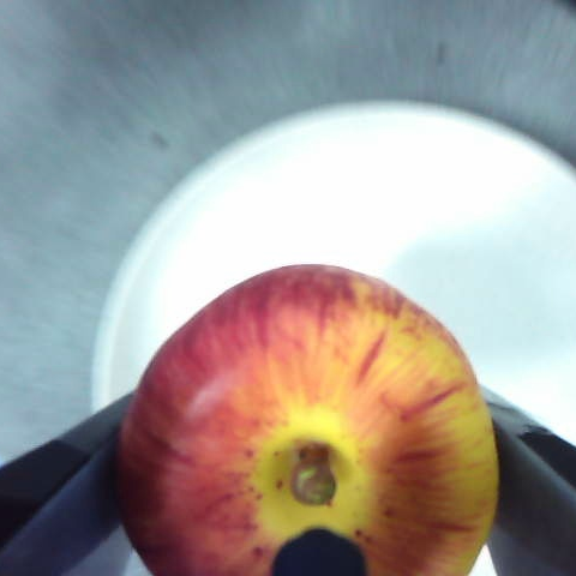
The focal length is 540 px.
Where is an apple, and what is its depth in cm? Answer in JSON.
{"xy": [313, 402], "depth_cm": 8.5}
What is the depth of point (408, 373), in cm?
8.7
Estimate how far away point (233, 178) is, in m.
0.206
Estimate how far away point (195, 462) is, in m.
0.085
